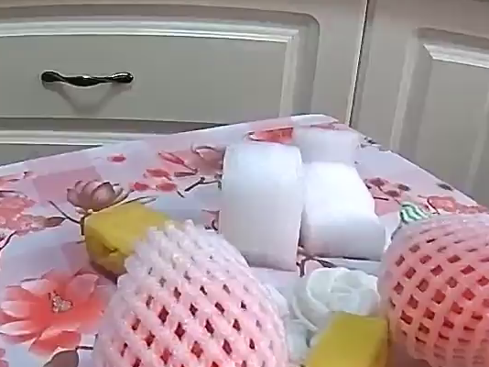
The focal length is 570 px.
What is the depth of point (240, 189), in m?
0.342
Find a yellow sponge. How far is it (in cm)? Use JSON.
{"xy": [113, 233], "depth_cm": 32.9}
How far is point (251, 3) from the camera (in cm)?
67.7
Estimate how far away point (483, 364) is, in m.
0.226
